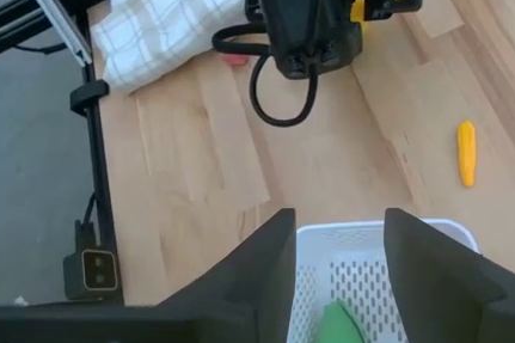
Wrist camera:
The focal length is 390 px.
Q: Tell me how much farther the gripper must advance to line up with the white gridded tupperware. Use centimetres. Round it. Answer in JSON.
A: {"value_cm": 22}
